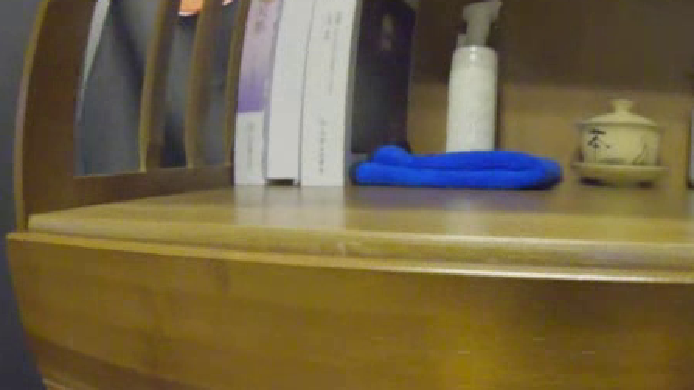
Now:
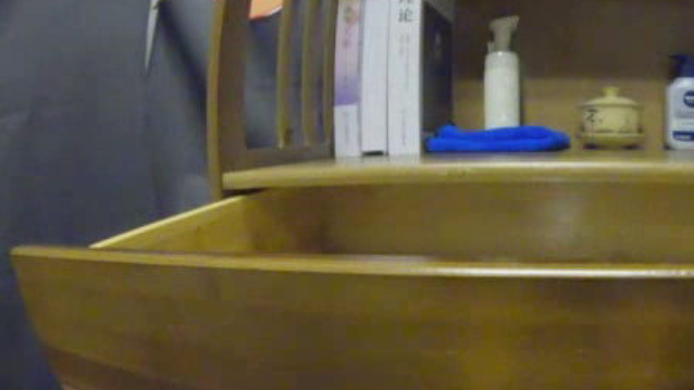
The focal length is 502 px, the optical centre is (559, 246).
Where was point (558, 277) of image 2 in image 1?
moved
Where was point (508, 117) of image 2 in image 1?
[478, 136]
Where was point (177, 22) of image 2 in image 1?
[130, 15]
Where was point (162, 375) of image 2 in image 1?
moved
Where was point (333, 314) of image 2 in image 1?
moved
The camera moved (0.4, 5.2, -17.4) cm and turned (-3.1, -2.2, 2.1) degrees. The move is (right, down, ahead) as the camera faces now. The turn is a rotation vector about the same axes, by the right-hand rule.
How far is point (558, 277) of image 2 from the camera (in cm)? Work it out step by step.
In image 1: it moved, so can't triangulate
Estimated depth ~ 14.6 cm
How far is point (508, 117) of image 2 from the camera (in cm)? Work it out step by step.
In image 1: (478, 136)
Lens distortion: too large to triangulate
Estimated depth ~ 60.7 cm
